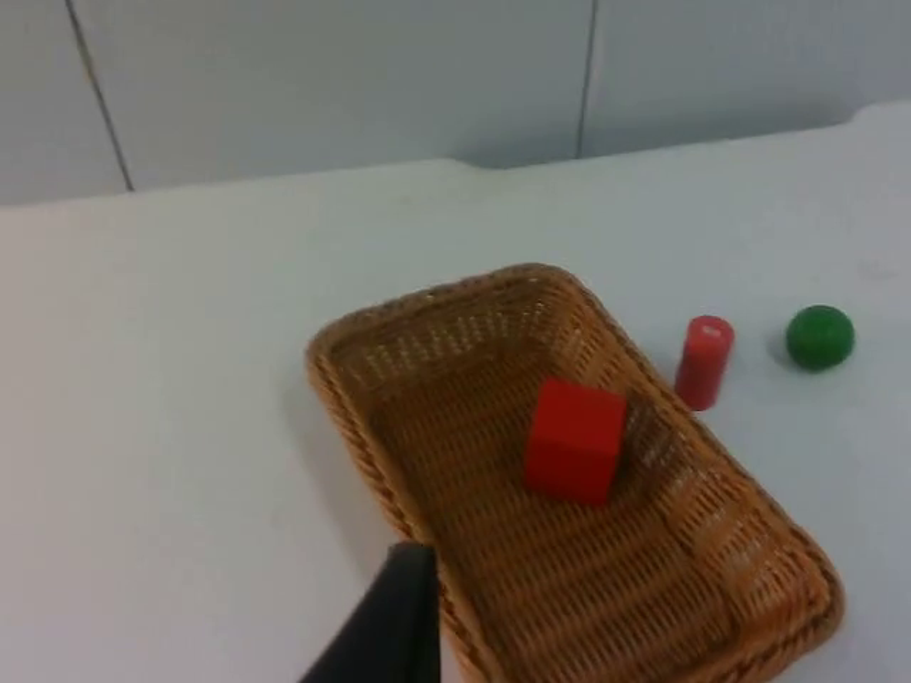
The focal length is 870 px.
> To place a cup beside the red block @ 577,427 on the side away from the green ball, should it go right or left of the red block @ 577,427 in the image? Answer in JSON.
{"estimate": "left"}
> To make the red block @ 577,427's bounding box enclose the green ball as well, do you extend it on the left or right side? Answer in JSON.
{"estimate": "right"}
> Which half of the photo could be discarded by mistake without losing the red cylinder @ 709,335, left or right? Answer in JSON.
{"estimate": "left"}
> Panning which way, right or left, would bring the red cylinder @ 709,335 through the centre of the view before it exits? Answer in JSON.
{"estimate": "right"}
